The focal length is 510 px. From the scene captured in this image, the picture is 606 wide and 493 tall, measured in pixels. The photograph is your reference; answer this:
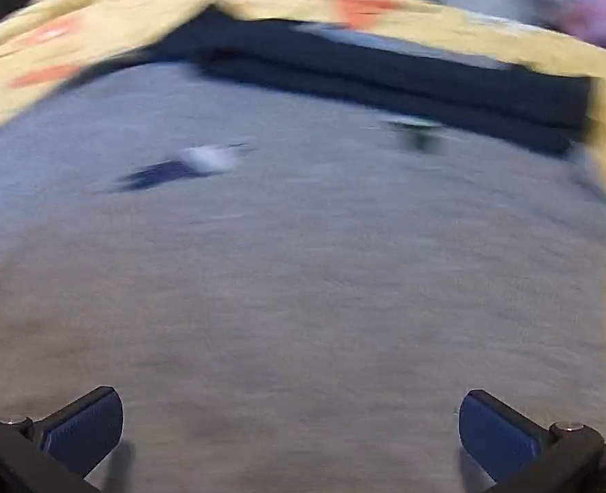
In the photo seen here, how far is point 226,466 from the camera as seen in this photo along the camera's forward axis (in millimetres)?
142

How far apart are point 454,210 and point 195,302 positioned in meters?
0.137

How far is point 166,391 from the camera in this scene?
6.41 inches

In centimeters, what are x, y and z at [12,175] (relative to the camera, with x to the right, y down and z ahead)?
(-17.7, -4.5, 27.5)

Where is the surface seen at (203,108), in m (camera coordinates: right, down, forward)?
(-0.068, -0.096, 0.341)

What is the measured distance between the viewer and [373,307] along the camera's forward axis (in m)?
0.197

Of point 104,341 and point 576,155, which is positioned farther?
point 576,155

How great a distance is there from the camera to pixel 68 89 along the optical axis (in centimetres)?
37.8

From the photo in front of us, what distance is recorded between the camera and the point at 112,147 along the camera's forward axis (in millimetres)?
299

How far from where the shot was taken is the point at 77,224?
0.236 m

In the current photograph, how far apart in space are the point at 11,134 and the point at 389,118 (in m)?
0.269

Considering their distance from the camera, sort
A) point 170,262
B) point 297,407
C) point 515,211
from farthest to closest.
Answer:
point 515,211, point 170,262, point 297,407

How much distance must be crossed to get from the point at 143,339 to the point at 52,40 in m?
0.494

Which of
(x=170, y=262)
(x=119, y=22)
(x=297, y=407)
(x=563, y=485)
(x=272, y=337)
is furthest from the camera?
(x=119, y=22)

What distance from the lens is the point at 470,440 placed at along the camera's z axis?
0.115 metres

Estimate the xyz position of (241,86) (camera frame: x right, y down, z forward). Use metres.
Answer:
(-0.046, -0.122, 0.374)

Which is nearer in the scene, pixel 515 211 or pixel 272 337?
pixel 272 337

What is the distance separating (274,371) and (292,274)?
5.0 cm

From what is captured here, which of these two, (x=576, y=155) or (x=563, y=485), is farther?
(x=576, y=155)

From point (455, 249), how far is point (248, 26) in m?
0.326

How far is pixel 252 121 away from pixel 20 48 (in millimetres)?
387

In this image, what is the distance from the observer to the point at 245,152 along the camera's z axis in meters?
0.293

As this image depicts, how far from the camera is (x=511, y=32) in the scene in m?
0.546
